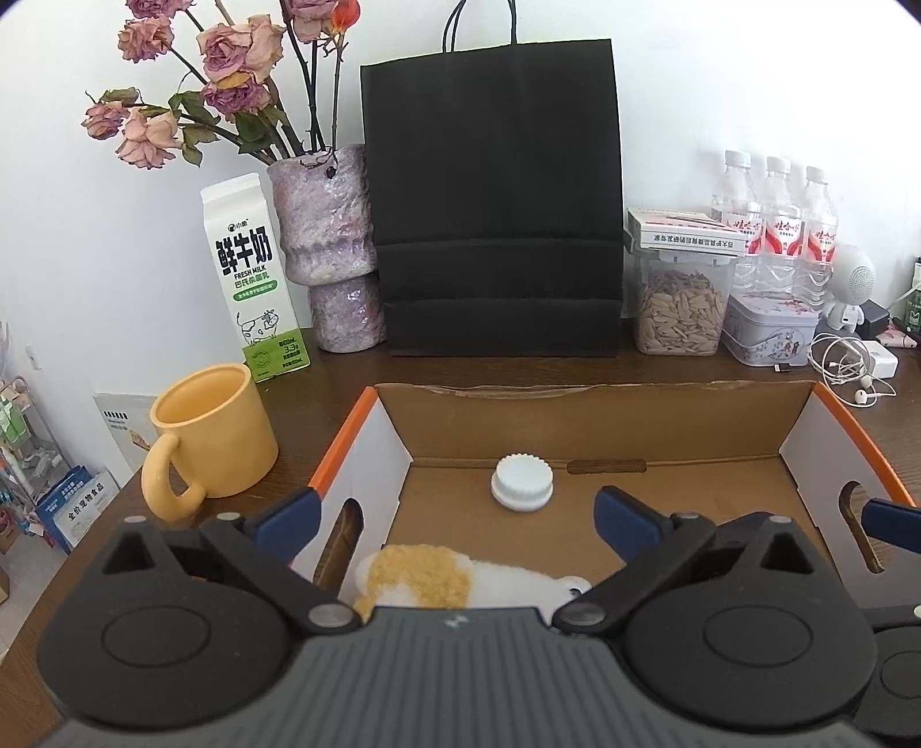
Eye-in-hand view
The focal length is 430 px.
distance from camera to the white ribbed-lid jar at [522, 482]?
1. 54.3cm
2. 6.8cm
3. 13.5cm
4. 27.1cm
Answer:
4.
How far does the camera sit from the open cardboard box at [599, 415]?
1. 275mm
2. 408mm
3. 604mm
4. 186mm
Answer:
1.
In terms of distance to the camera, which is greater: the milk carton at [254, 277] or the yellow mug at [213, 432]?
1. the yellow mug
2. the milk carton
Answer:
2.
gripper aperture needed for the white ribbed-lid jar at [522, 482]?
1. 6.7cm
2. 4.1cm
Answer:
2.
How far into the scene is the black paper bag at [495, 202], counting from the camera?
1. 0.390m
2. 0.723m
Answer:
1.
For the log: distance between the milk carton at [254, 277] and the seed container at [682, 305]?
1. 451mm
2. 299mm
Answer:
1.
